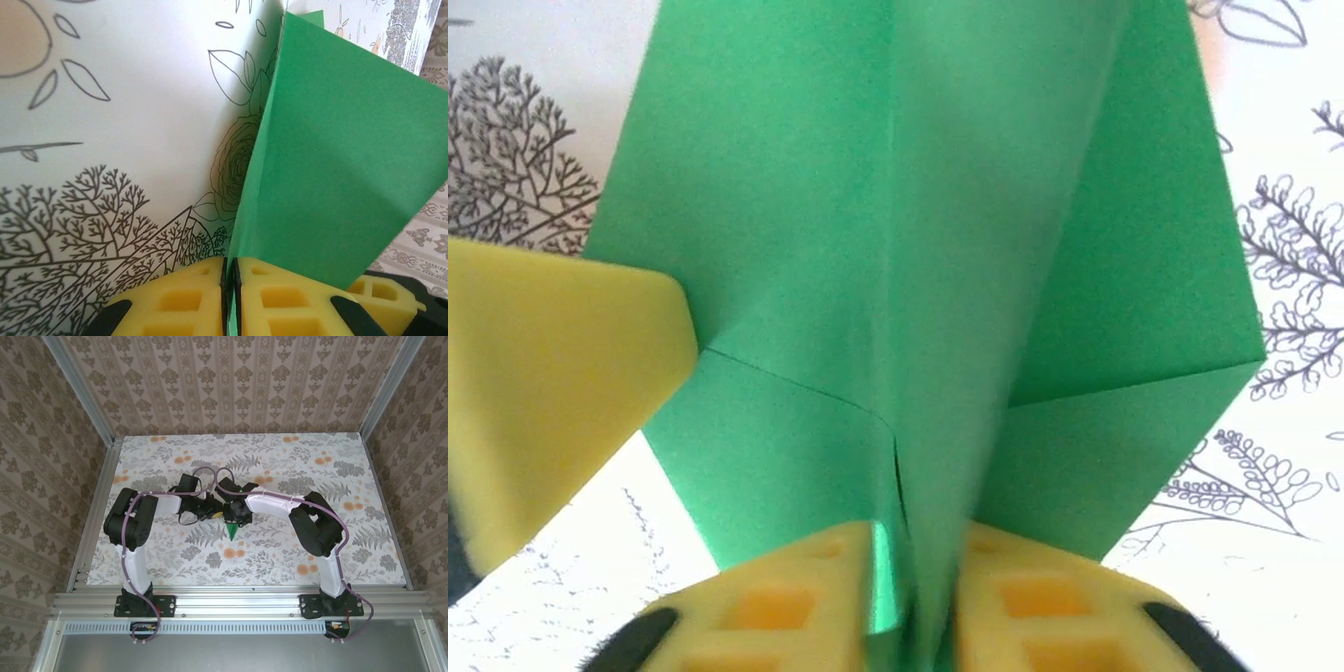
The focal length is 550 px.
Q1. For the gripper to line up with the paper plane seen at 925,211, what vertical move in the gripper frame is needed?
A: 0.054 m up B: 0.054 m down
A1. A

